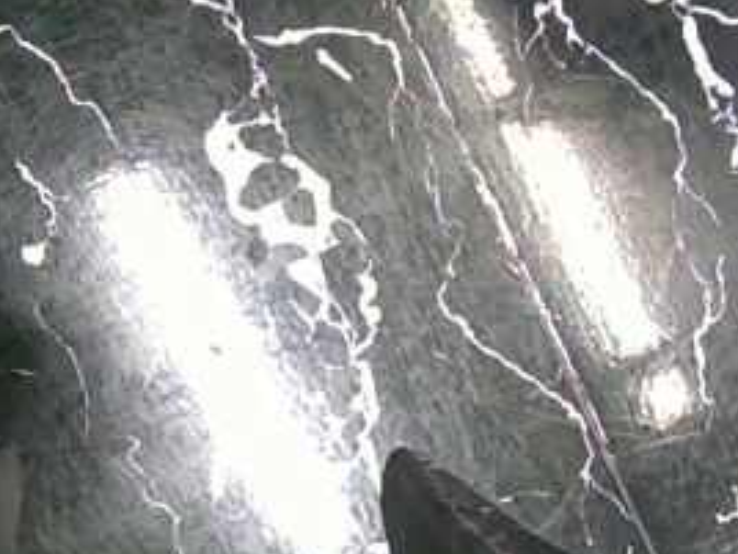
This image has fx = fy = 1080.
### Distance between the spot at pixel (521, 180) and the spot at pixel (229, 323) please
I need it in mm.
90 mm.

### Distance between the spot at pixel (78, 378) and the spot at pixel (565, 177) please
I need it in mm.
144 mm.

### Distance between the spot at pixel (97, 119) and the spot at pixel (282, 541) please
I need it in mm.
120 mm.

